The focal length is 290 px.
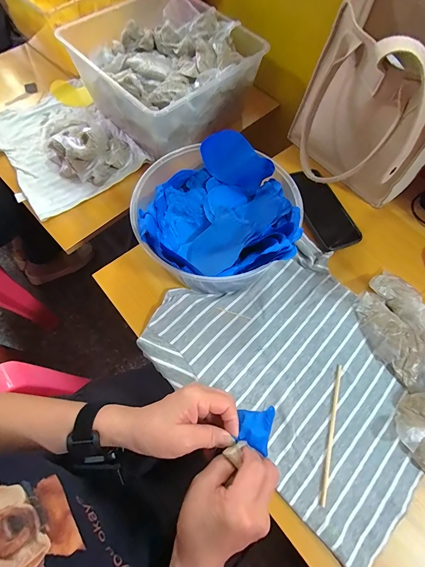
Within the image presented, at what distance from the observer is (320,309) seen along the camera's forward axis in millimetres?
441

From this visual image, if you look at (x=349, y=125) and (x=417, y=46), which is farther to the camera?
(x=349, y=125)

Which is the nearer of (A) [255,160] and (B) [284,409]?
(B) [284,409]

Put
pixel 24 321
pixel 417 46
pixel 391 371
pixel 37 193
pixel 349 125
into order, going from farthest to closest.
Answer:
pixel 24 321 → pixel 37 193 → pixel 349 125 → pixel 391 371 → pixel 417 46

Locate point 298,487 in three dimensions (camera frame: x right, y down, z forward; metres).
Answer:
(0.102, 0.244, 0.347)

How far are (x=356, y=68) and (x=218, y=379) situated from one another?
46.0 cm

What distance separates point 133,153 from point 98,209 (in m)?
0.144

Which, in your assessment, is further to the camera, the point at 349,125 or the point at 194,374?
the point at 349,125

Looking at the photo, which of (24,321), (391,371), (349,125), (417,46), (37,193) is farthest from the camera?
(24,321)

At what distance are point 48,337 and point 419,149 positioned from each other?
1.070 meters

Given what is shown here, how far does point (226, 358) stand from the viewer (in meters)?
0.407

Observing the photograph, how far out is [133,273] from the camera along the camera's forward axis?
1.499ft

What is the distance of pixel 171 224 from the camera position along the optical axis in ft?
1.426

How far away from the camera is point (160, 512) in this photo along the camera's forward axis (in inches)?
15.32

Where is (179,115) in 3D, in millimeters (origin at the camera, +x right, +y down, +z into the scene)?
(-58, -299, 517)

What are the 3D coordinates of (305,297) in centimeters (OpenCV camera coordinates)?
(14.3, 2.1, 44.8)

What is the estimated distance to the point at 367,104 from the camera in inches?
15.72

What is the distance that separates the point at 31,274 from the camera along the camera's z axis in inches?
37.40

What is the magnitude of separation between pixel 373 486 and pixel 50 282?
3.350 feet

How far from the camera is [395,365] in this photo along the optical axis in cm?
39.9

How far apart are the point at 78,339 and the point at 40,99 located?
0.691 meters

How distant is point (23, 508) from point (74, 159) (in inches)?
21.57

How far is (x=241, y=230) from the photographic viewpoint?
0.425m
